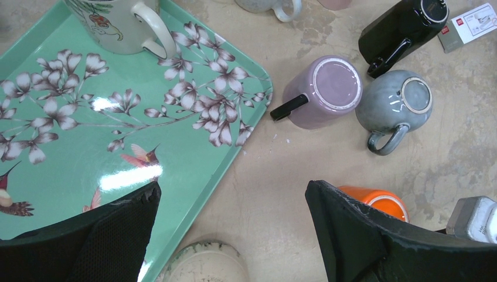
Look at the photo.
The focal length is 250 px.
Looking at a see-through print of this image from the printed side, is the mug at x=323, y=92 to the left or right of the handle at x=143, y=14?
Answer:
Right.
Which would be the incorrect pick if the instruction was 'take the one on the right in this view', the handle or the mug?
Answer:
The handle.
Scanning the photo from top to bottom, which of the handle or the mug would you reach last?
Answer:
The mug.
Sorting the mug and the handle by pixel row counted from the top, smallest first, which ends up first in the list: the handle or the mug?
Answer:
The handle.
